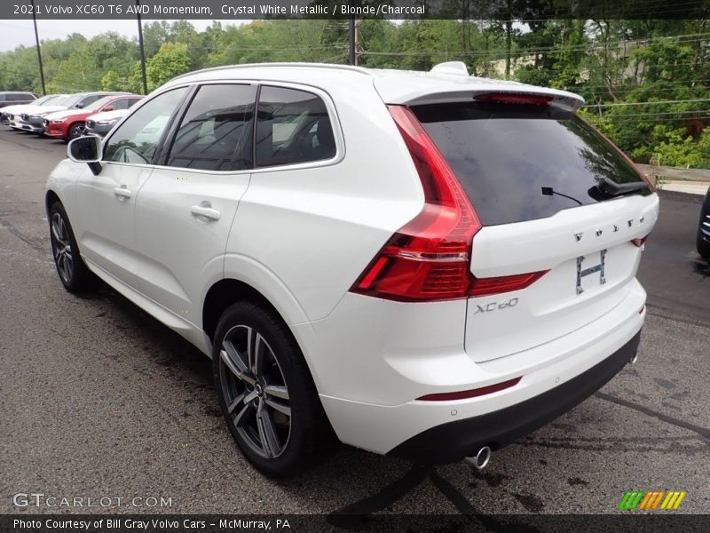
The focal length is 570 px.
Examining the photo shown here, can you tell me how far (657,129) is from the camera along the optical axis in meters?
44.2

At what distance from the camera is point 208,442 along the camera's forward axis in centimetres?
278

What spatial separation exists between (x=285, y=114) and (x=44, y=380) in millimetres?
2207

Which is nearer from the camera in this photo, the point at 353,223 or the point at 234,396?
the point at 353,223

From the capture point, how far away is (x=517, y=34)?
56.2 m

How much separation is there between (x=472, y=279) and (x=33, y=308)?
4.00 metres

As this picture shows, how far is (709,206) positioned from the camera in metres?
5.67

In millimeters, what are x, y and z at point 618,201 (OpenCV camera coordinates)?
(1113, -276, 2400)

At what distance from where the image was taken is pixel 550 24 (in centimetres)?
5197

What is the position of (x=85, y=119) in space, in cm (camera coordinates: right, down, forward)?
(-957, -522, 2017)

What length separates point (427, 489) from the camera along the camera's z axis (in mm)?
2475

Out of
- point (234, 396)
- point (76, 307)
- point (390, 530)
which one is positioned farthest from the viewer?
point (76, 307)

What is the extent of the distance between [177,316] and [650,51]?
50.8 meters

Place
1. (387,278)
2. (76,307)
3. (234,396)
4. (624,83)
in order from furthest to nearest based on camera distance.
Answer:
(624,83), (76,307), (234,396), (387,278)

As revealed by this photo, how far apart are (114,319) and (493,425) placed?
131 inches

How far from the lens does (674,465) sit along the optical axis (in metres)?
2.64

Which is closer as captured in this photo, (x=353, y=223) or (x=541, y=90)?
(x=353, y=223)

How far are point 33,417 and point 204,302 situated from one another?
1148mm

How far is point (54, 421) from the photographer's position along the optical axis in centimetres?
293

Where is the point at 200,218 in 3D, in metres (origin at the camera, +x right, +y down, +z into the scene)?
(-0.74, -0.23, 2.70)

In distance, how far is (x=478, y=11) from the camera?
194 ft

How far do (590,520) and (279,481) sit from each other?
4.28 feet

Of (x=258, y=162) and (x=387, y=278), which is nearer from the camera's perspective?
(x=387, y=278)
